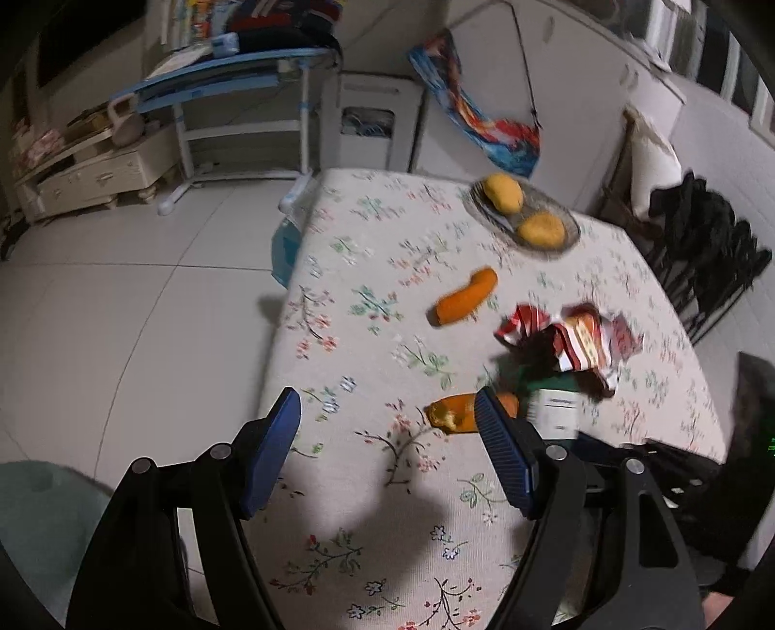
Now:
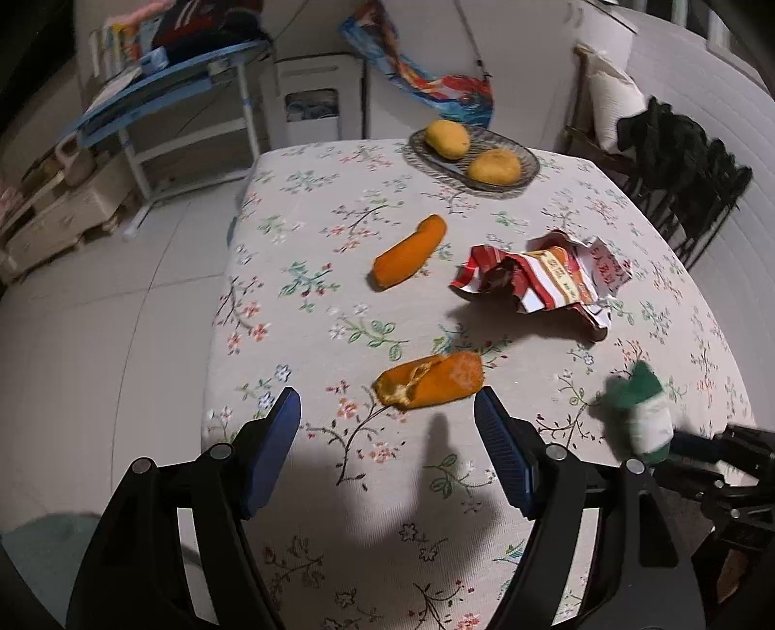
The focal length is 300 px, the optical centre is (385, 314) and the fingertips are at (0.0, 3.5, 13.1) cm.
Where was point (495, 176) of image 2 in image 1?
[541, 237]
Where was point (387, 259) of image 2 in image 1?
[449, 301]
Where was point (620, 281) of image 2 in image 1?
[632, 352]
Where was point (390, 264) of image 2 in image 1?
[451, 306]
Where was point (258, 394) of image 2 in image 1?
[323, 399]
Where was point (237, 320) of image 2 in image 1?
[307, 328]
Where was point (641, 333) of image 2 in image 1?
[642, 397]
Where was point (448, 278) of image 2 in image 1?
[493, 327]
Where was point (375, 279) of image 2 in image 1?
[435, 317]
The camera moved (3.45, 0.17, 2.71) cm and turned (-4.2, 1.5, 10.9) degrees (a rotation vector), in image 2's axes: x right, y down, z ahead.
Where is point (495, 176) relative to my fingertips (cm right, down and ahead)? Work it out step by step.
Match in image 1: (541, 237)
Lens distortion: too large to triangulate
Estimated depth ≈ 25.0 cm
Right of the camera ≈ 10.5 cm
Down from the camera ≈ -13.2 cm
From the fingertips = (right, down, depth) - fingertips = (10.5, -13.2, 25.0) - (0.0, 3.5, 13.1) = (10.5, -16.7, 11.9) cm
Between the fingers? no
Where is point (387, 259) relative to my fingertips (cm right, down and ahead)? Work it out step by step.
Match in image 1: (449, 301)
Lens distortion: small
With the camera's turn undone = (449, 301) rotated by (4.2, -1.5, -10.9) degrees = (436, 268)
Parallax in x = 436 - 387 = 49 px
Pixels from centre = 436 - 385 = 51 px
Depth = (focal length × move right - pixels from centre × move ahead) / parallax = (300 × 3.45 - 51 × 2.71) / 49 = (1035 - 138.21) / 49 = 896.79 / 49 = 18.3 cm
Right of the camera = (x - centre x) × depth / focal length = (387 - 385) × 18.3 / 300 = 0.1 cm
Down from the camera = (y - centre y) × depth / focal length = (259 - 314) × 18.3 / 300 = -3.4 cm
From the fingertips = (right, down, depth) - fingertips = (0.1, -3.4, 18.3) - (0.0, 3.5, 13.1) = (0.1, -6.9, 5.2) cm
Between the fingers? no
